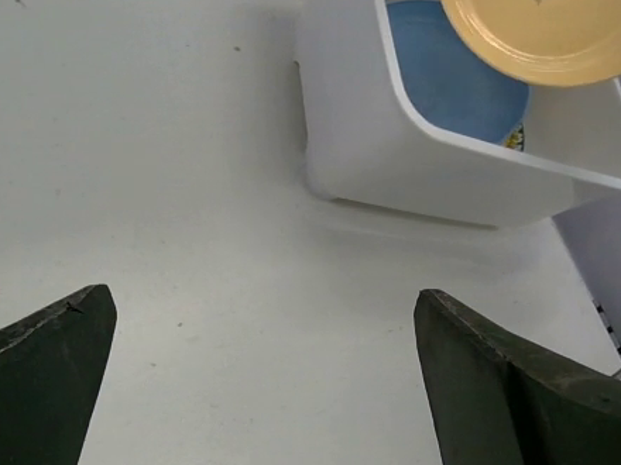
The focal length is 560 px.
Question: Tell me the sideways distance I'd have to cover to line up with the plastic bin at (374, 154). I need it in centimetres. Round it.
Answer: Right 8 centimetres.

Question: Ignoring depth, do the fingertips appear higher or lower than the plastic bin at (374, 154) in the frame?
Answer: Lower.

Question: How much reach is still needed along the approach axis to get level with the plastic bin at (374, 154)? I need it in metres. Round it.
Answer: Approximately 0.27 metres.

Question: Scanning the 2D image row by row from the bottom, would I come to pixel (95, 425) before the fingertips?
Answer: Yes.

